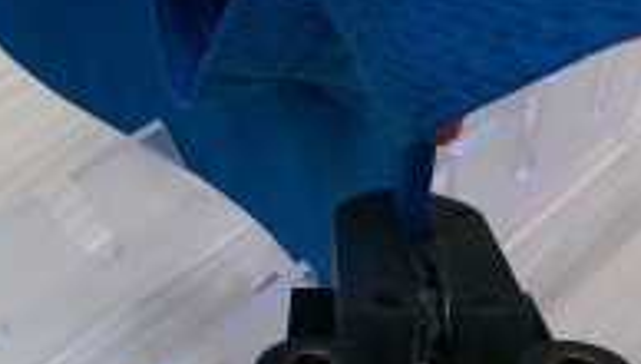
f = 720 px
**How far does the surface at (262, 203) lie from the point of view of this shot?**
~19.7 centimeters

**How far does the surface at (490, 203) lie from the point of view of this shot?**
~23.2 centimeters

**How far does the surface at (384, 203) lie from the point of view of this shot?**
~11.9 centimeters

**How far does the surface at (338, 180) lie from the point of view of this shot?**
~17.3 centimeters

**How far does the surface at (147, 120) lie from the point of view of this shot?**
~20.4 centimeters

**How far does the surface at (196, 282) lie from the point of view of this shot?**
~24.4 centimeters

